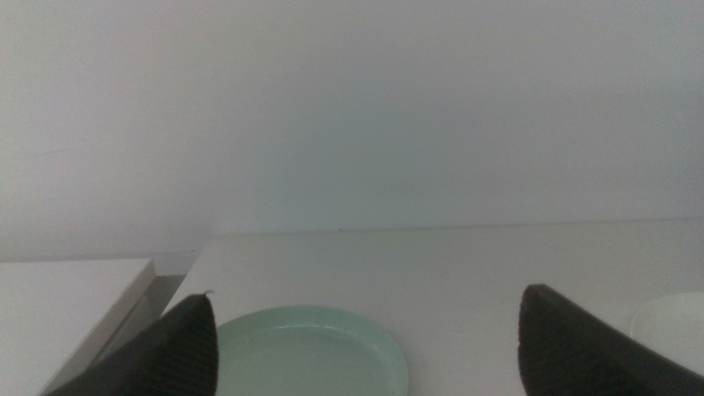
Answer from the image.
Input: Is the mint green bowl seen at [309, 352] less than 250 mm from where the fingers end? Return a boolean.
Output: False
